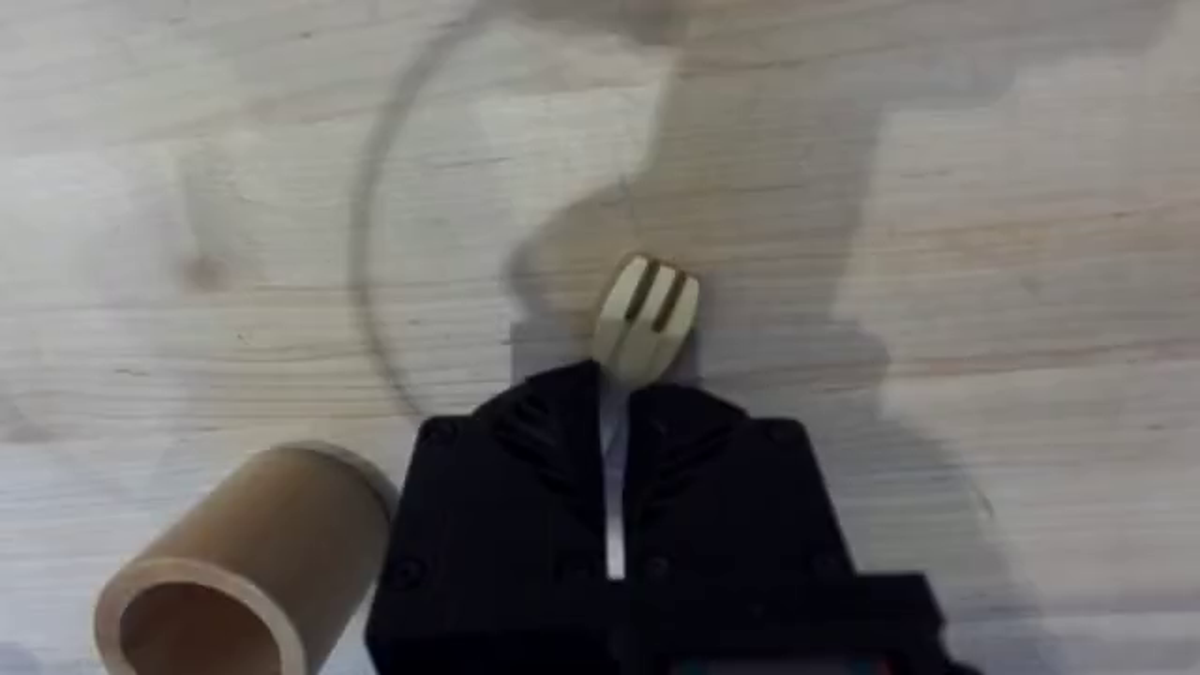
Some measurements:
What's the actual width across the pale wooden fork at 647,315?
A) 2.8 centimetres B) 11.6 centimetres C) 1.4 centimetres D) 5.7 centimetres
A

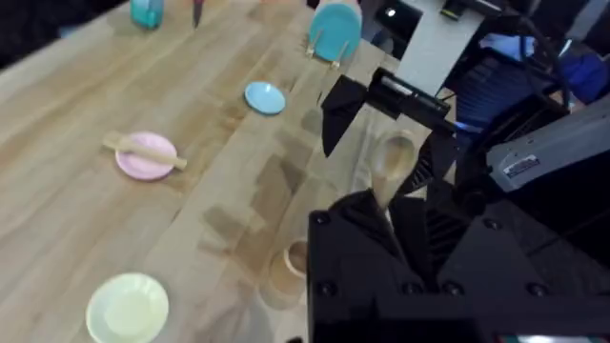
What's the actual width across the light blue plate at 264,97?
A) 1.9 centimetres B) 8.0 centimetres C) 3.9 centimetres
B

